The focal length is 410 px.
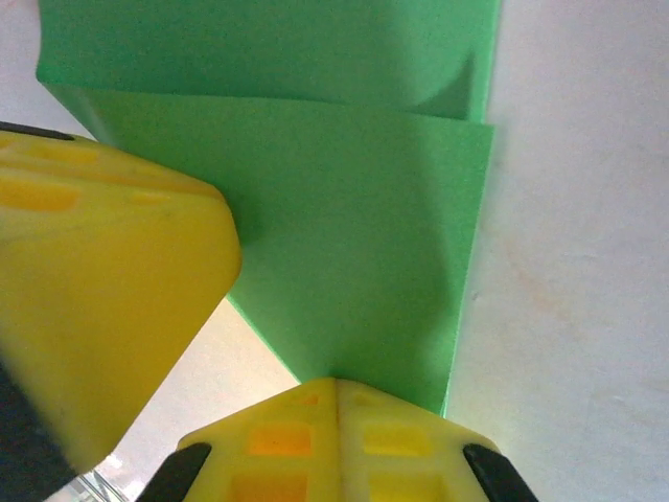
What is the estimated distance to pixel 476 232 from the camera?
0.199 ft

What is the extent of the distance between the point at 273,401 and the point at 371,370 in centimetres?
2.0

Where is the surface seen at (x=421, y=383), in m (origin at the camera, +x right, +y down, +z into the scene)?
(0.017, 0.025, 0.076)

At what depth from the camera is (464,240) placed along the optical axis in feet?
0.200

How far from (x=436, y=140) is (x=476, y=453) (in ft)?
0.152

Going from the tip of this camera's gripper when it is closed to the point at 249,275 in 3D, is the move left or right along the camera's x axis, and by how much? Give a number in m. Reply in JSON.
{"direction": "left", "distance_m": 0.019}

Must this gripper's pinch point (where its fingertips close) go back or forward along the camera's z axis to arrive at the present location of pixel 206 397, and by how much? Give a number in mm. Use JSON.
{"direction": "forward", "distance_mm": 37}

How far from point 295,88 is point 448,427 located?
6.2 centimetres

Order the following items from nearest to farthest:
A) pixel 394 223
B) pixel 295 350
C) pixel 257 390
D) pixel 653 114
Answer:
pixel 653 114 < pixel 394 223 < pixel 295 350 < pixel 257 390

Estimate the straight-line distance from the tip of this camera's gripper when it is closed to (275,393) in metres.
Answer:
0.022

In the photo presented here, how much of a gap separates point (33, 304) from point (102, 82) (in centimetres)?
7.0

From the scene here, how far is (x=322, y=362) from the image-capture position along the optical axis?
8.8cm

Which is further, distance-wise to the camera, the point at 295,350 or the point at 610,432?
the point at 295,350

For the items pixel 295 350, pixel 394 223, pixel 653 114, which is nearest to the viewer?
pixel 653 114

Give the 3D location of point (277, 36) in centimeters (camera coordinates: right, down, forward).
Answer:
(-0.9, -3.4, 6.5)

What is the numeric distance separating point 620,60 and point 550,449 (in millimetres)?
59

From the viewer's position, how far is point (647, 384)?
56mm

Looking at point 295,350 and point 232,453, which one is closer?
point 232,453

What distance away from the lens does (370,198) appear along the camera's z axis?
65 mm

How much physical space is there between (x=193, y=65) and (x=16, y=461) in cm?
6.9

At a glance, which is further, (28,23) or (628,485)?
(28,23)

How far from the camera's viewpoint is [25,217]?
0.158 feet

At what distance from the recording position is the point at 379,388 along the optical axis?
8.2 centimetres

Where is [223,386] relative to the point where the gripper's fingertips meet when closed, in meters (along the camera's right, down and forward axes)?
(-0.034, 0.007, 0.028)

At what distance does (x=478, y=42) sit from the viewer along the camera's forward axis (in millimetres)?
51

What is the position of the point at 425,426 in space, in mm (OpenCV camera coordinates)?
(16, 30, 70)

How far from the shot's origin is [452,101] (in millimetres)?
55
